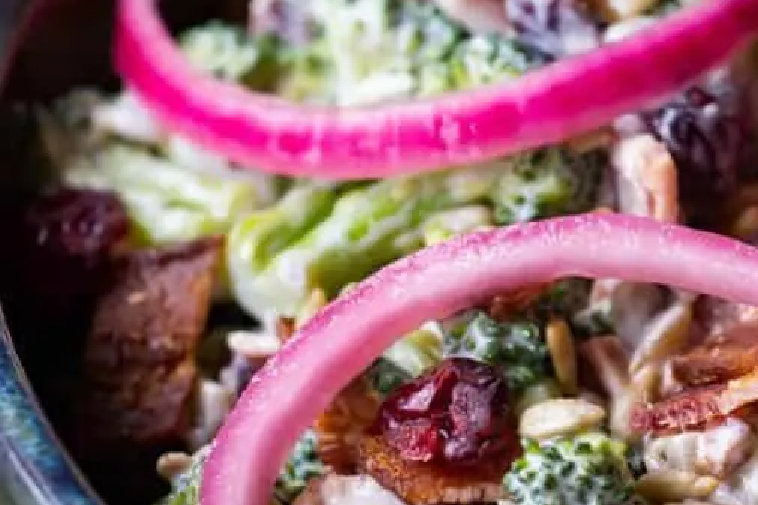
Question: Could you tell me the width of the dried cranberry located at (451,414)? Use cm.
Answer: About 1.2 centimetres

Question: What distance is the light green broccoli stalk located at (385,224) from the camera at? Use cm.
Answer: About 28.6 centimetres

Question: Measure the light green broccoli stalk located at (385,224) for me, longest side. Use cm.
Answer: About 3.5 centimetres

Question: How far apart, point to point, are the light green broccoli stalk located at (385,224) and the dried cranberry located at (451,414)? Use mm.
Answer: About 27 millimetres

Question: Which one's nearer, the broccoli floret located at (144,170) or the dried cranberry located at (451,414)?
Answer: The dried cranberry

